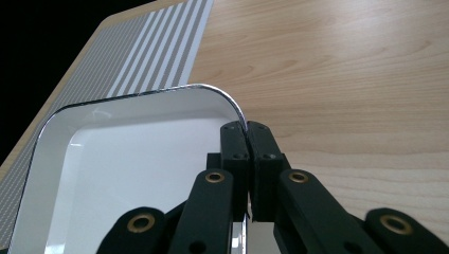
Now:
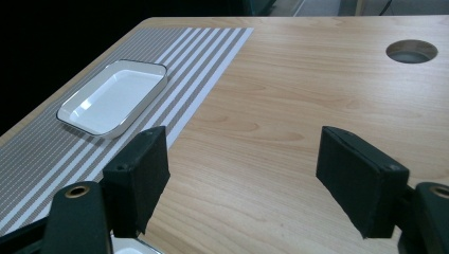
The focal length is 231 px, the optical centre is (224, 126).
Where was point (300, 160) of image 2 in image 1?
[301, 79]
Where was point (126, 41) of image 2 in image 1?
[93, 44]
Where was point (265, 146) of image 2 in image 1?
[265, 80]
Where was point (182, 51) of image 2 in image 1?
[154, 33]
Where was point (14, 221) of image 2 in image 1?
hidden
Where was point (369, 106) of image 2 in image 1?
[344, 17]
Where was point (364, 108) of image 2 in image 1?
[341, 20]
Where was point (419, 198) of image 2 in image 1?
on the gripper
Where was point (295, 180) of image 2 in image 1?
[303, 95]
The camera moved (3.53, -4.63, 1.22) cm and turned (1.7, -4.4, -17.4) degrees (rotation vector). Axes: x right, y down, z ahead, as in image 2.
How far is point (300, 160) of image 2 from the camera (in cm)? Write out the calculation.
In image 1: (301, 79)
Lens distortion: small
Without the rotation = (301, 79) rotated by (-1.7, 4.4, 17.4) degrees = (331, 113)
Shift in y = 113 - 160 = -47 px
Pixels from centre = 113 - 126 = -13 px
Depth = (focal length * move down - pixels from centre * move ahead) / shift = (231 * (-4.63) - (-13) * 1.22) / (-47) = (-1069.53 - (-15.86)) / (-47) = -1053.67 / (-47) = 22.4 cm
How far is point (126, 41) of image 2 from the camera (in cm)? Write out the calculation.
In image 1: (93, 44)
Lens distortion: small
Without the rotation = (93, 44) rotated by (-1.7, 4.4, 17.4) degrees = (144, 23)
Shift in x = 144 - 126 = 18 px
Pixels from centre = 144 - 224 = -80 px
Depth = (focal length * move right - pixels from centre * move ahead) / shift = (231 * 3.53 - (-80) * 1.22) / 18 = (815.43 - (-97.6)) / 18 = 913.03 / 18 = 50.7 cm
